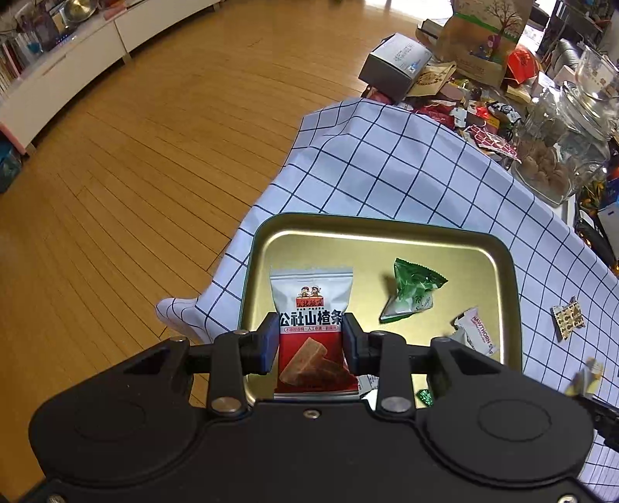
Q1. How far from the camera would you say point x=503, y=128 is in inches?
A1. The camera is 15.4 inches from point x=503, y=128.

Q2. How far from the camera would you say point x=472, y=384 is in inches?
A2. Close to 2.4 inches.

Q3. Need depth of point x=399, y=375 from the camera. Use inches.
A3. Around 2.8 inches.

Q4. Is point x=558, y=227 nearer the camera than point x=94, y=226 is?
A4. yes

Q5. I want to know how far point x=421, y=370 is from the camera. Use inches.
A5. I'd say 3.6 inches.

